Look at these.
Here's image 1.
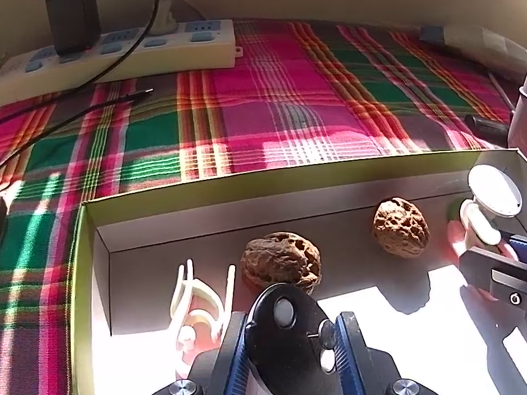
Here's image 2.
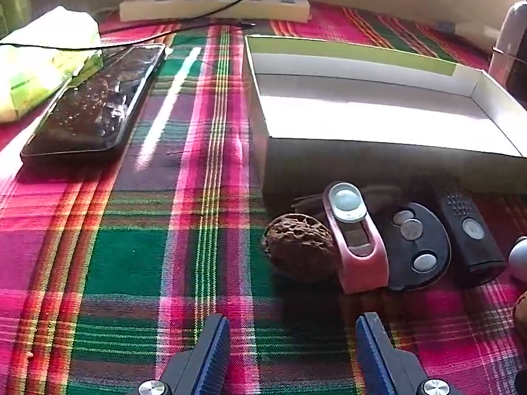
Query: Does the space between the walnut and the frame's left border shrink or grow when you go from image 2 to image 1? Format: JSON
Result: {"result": "grow"}
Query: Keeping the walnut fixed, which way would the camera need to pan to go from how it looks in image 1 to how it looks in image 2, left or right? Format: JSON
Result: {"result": "right"}
